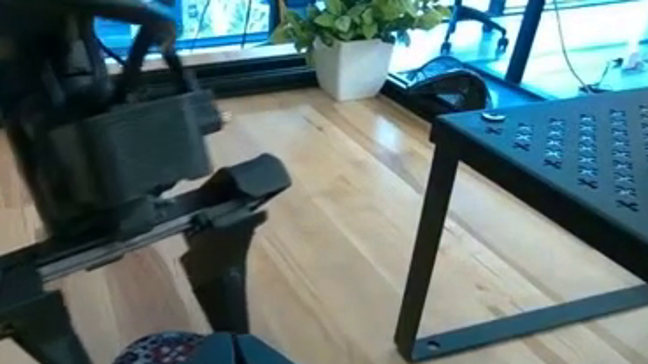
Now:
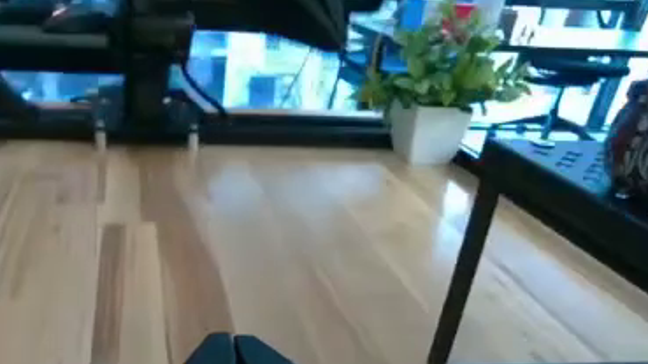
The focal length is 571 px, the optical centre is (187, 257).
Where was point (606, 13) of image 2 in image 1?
out of view
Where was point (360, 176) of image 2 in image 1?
[292, 126]
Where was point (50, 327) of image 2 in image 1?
out of view
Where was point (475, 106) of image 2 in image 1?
[396, 34]
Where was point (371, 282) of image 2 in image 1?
[322, 250]
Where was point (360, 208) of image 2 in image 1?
[298, 163]
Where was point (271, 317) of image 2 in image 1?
hidden
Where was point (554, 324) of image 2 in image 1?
[503, 268]
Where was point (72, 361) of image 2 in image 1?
out of view
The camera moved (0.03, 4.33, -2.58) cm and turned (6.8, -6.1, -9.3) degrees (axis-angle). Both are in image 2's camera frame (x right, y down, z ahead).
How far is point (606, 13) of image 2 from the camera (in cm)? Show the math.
In image 1: out of view, so can't triangulate
Estimated depth ~ 363.0 cm
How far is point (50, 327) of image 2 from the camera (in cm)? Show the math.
In image 1: out of view, so can't triangulate
Estimated depth ~ 34.6 cm
